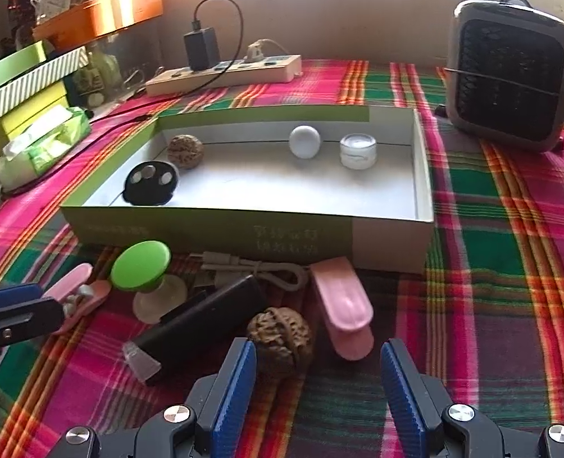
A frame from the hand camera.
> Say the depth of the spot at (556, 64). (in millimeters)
That's 190mm.
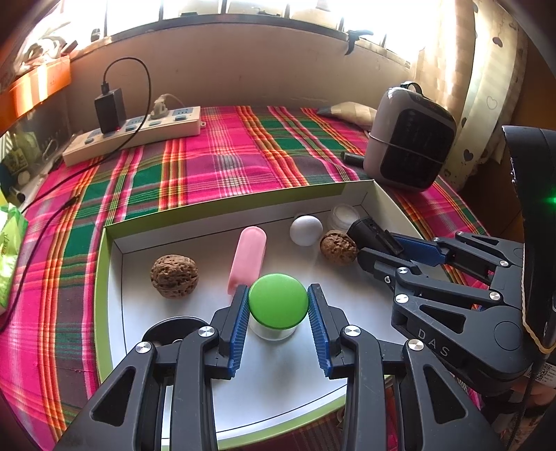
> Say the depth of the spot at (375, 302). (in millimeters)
That's 151mm.
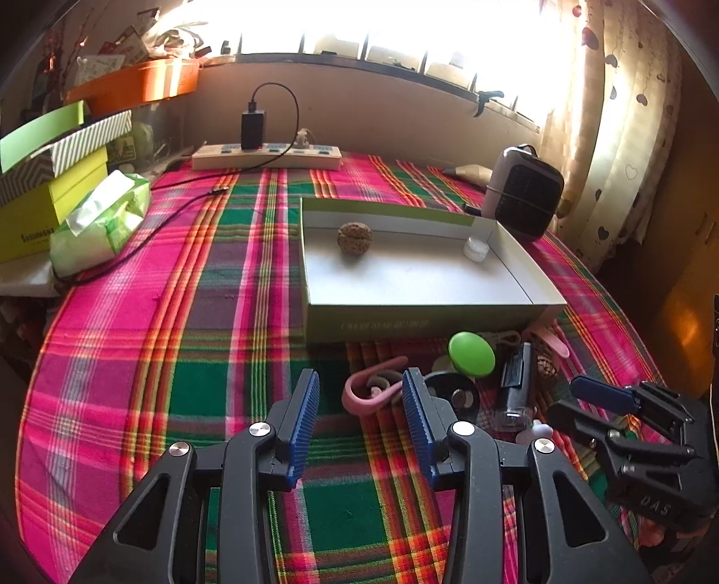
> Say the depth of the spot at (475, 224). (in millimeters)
That's 306mm.
